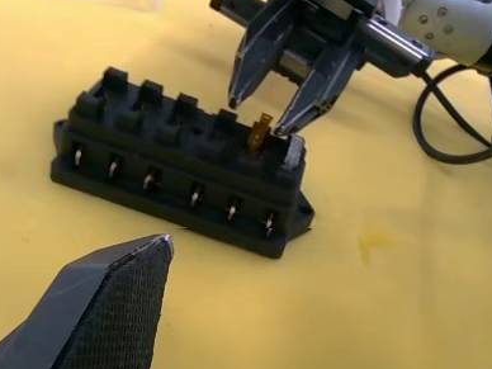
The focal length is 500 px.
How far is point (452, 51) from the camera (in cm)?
33.0
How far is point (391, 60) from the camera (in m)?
0.24
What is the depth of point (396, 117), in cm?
34.4
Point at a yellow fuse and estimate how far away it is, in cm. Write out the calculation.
Location: (260, 129)
Edge pixels: (250, 151), (266, 115)
Apparent span = √((266 - 250)² + (151 - 115)²) = 39 px
Real span ≈ 1.6 cm
Depth = focal length × real span / apparent span = 500 × 1.6 / 39 = 20.5 cm
